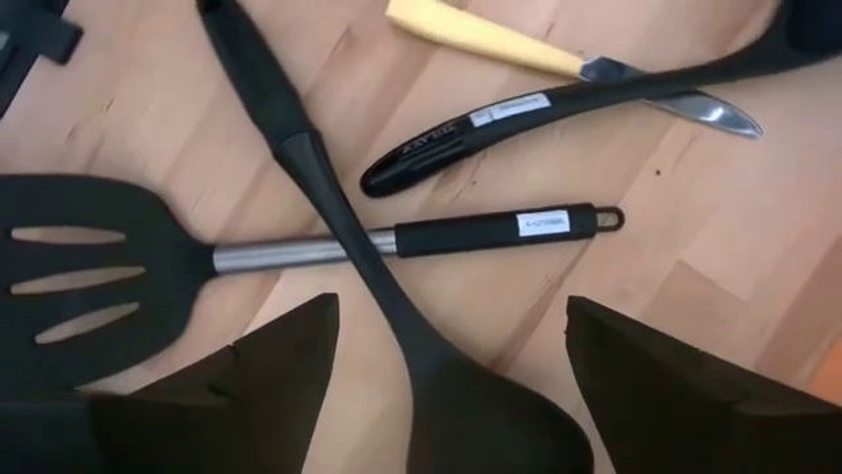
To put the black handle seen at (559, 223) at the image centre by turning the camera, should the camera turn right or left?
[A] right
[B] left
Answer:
A
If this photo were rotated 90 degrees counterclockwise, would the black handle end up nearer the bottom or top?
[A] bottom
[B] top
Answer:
B
